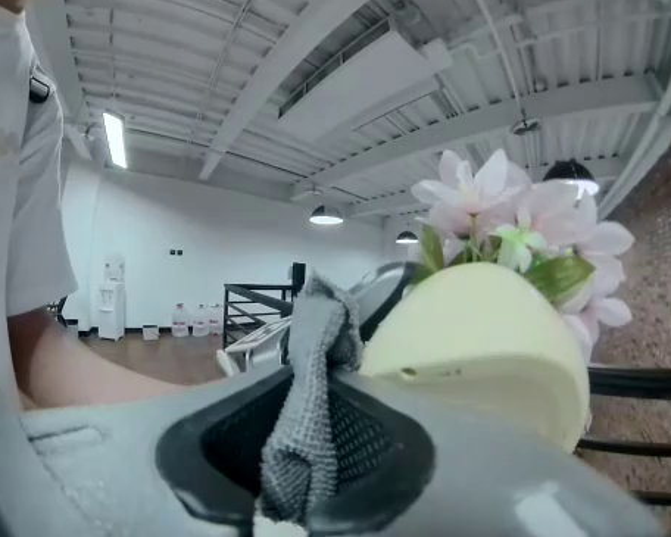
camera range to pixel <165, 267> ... 3.00 m
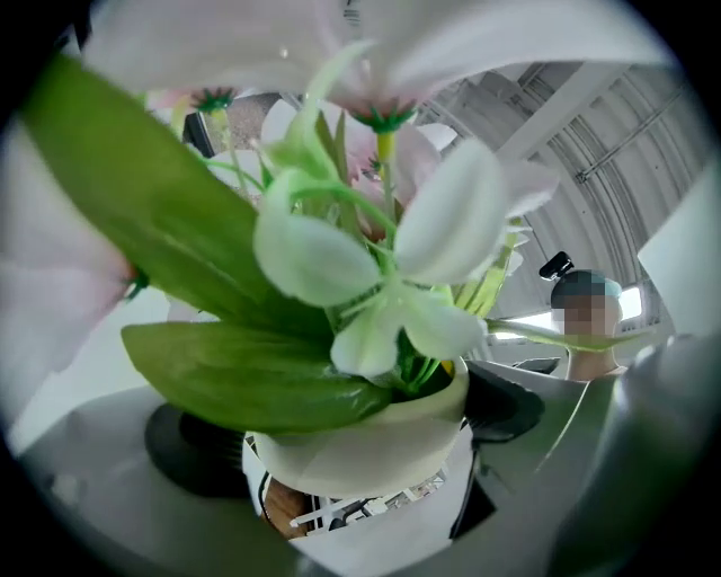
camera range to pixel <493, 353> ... 1.76 m
